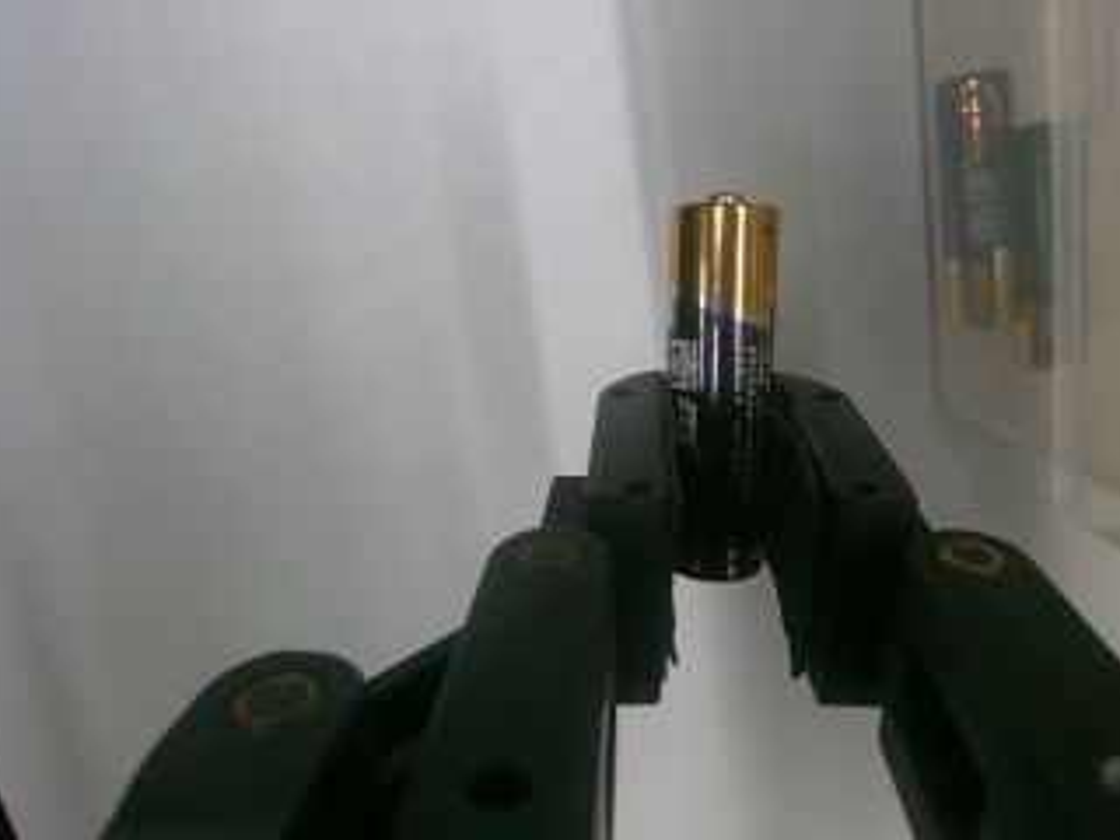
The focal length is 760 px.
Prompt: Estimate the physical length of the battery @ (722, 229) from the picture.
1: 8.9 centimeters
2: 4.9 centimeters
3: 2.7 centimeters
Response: 2

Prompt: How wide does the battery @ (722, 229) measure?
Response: 1.3 centimeters

